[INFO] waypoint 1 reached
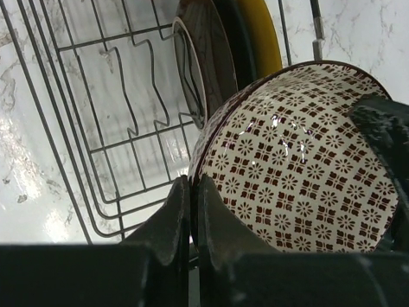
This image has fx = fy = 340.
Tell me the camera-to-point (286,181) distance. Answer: 0.196m
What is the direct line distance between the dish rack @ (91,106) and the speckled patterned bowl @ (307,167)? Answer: 0.260m
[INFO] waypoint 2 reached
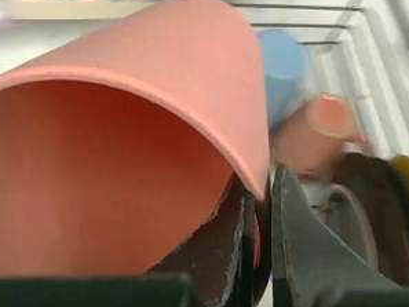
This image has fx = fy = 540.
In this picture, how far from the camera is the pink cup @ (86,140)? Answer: 0.193m
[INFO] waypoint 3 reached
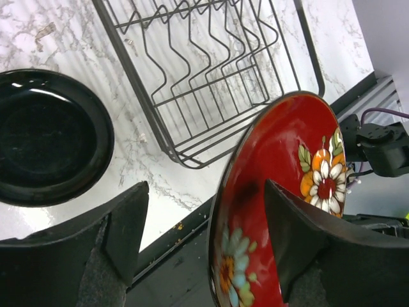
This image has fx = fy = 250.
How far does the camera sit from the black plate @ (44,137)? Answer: 0.284m
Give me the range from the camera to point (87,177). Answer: 0.296m
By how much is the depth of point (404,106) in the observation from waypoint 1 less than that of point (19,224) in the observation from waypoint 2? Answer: 0.039m
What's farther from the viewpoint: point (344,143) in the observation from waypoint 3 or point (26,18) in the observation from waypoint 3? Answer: Point (344,143) in the observation from waypoint 3
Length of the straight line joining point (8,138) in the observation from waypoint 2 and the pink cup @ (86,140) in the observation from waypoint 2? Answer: 0.035m
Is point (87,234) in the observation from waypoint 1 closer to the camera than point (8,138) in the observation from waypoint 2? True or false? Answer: False
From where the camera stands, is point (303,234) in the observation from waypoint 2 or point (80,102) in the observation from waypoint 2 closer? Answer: Point (303,234) in the observation from waypoint 2
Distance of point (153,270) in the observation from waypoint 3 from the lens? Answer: 0.353m
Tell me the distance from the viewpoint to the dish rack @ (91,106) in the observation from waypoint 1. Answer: 0.370m
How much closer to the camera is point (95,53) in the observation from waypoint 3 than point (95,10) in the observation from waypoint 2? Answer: 0.171m
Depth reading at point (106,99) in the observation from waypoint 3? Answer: 0.325m
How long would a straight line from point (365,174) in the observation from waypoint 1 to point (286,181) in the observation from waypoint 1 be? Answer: 0.043m
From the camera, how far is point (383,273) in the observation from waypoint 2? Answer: 0.400m
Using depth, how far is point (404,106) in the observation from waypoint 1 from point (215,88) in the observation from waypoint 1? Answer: 0.165m
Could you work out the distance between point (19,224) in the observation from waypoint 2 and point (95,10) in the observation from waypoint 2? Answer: 0.359m
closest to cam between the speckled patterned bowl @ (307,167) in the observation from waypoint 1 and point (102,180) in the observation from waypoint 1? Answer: The speckled patterned bowl @ (307,167) in the observation from waypoint 1
